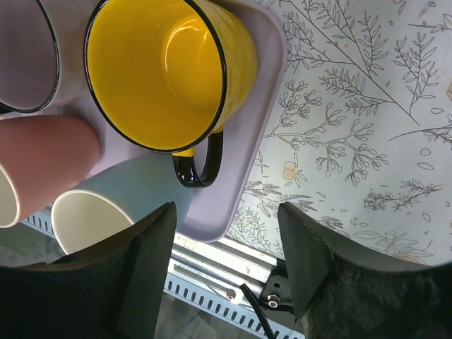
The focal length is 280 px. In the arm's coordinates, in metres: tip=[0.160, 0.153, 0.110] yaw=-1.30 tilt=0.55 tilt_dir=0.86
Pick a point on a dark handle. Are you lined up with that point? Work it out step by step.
Dark handle: pixel (188, 178)
Where the gripper would land: (267, 146)
Error right in the image ≈ -0.035 m
Error up in the image ≈ 0.000 m
Image right, in the arm's axes = (cos(yaw), sin(yaw)) = (cos(-1.30), sin(-1.30)) = (0.267, -0.964)
Image up, in the arm's axes = (-sin(yaw), cos(yaw)) = (0.964, 0.267)
Move = error right × image right + error up × image up = -0.035 × (0.267, -0.964) + 0.000 × (0.964, 0.267) = (-0.009, 0.034) m
Target = tip + move = (0.160, 0.153) + (-0.009, 0.034) = (0.151, 0.187) m
Length of the move = √((-0.009)² + 0.034²) = 0.035 m
Lined up (within 0.02 m)? 0.035 ≥ 0.02, so no
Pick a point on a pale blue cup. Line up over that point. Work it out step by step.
Pale blue cup: pixel (121, 194)
Where the gripper would land: (267, 146)
Error right in the image ≈ -0.076 m
Error up in the image ≈ -0.009 m
Image right, in the arm's axes = (cos(yaw), sin(yaw)) = (cos(-1.30), sin(-1.30)) = (0.267, -0.964)
Image up, in the arm's axes = (-sin(yaw), cos(yaw)) = (0.964, 0.267)
Move = error right × image right + error up × image up = -0.076 × (0.267, -0.964) + (-0.009) × (0.964, 0.267) = (-0.029, 0.071) m
Target = tip + move = (0.160, 0.153) + (-0.029, 0.071) = (0.131, 0.224) m
Length of the move = √((-0.029)² + 0.071²) = 0.077 m
Lined up already (within 0.02 m)? 0.077 ≥ 0.02, so no
